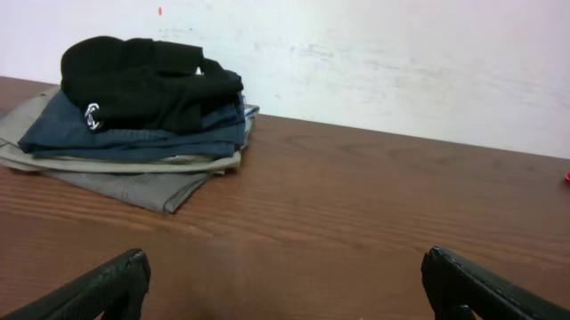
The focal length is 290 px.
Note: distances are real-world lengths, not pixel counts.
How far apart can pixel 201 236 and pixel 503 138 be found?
2.283ft

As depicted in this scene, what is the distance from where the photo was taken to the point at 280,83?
0.576 meters

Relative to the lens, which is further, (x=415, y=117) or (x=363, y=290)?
(x=415, y=117)

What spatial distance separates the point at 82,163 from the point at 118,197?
0.061 metres

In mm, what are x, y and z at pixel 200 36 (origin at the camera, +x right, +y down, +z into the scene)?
(-159, -228, 530)

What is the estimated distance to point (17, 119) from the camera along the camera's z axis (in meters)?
0.333

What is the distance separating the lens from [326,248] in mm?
324

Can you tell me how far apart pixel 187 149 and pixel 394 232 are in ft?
0.910

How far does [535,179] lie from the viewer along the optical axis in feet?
1.891

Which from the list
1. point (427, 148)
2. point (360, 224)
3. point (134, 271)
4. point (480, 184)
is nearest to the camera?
point (134, 271)

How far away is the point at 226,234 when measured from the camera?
1.040 feet

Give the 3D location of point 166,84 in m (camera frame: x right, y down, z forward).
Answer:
(-0.148, -0.093, 0.353)

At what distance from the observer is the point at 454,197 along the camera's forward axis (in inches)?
18.23

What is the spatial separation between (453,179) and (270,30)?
1.399ft

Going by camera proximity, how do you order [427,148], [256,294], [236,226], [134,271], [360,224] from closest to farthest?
[134,271] → [256,294] → [236,226] → [360,224] → [427,148]

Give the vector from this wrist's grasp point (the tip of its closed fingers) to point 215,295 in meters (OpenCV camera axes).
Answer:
(-0.062, 0.086, 0.160)

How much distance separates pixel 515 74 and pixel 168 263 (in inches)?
27.78

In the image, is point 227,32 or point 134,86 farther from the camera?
point 227,32

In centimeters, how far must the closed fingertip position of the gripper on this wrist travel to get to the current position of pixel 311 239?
24.6

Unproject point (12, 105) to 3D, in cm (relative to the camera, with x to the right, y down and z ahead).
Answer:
(-45.3, -9.1, 47.1)

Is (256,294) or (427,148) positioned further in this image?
(427,148)

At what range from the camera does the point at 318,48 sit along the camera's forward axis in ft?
1.787

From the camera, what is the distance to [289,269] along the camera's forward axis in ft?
0.957

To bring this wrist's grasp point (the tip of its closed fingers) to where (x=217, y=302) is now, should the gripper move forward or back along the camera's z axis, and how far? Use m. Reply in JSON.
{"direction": "forward", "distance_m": 0.155}

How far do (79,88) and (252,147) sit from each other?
0.246 meters

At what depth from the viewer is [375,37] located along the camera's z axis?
53.7 cm

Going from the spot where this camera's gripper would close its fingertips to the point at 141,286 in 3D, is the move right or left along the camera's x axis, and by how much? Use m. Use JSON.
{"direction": "left", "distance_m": 0.046}
